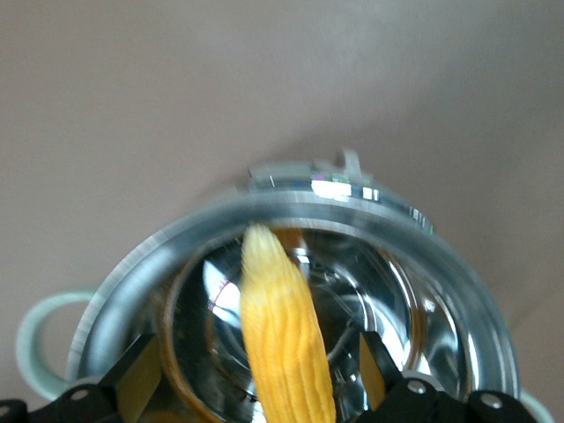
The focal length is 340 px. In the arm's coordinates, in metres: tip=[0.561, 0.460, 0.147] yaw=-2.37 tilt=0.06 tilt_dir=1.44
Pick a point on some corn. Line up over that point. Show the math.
Corn: at (282, 335)
Spot straight below the gripper: (262, 332)
Error right in the image ≈ 0.010 m
Error up in the image ≈ -0.001 m
Image right, in the arm's axes = (cos(yaw), sin(yaw)) = (cos(-2.37), sin(-2.37)) = (-0.717, -0.697)
Image up, in the arm's axes = (-sin(yaw), cos(yaw)) = (0.697, -0.717)
Move = error right × image right + error up × image up = 0.010 × (-0.717, -0.697) + (-0.001) × (0.697, -0.717) = (-0.008, -0.006) m
New position = tip + move = (0.561, 0.460) + (-0.008, -0.006) = (0.553, 0.454) m
Length of the move = √((-0.008)² + (-0.006)²) = 0.010 m
Lined up before moving (within 0.02 m)? 0.010 < 0.02, so yes
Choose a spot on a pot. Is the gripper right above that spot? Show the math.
Pot: at (132, 264)
Spot straight below the gripper: (262, 332)
Error right in the image ≈ -0.056 m
Error up in the image ≈ 0.038 m
Image right, in the arm's axes = (cos(yaw), sin(yaw)) = (cos(-2.37), sin(-2.37)) = (-0.717, -0.697)
Image up, in the arm's axes = (-sin(yaw), cos(yaw)) = (0.697, -0.717)
Move = error right × image right + error up × image up = -0.056 × (-0.717, -0.697) + 0.038 × (0.697, -0.717) = (0.067, 0.012) m
New position = tip + move = (0.561, 0.460) + (0.067, 0.012) = (0.628, 0.472) m
Length of the move = √(0.067² + 0.012²) = 0.068 m
Lined up (within 0.02 m)? 0.068 ≥ 0.02, so no
